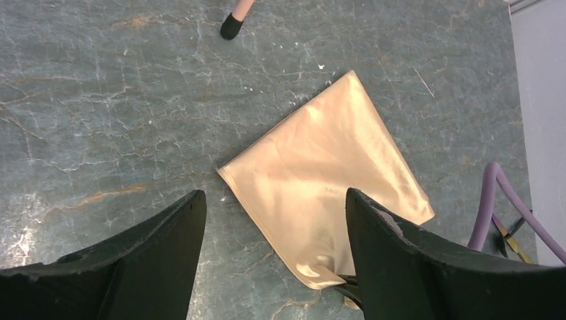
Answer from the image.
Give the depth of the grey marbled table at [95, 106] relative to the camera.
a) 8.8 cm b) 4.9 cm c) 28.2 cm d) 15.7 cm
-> c) 28.2 cm
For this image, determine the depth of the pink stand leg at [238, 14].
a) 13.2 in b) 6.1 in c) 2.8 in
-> a) 13.2 in
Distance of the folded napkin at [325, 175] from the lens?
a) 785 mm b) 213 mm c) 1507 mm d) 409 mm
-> d) 409 mm
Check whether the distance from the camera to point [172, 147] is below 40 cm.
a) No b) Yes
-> b) Yes
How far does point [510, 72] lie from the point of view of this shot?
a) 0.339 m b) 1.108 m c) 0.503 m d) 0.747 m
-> d) 0.747 m
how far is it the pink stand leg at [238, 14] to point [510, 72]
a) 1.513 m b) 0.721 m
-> b) 0.721 m
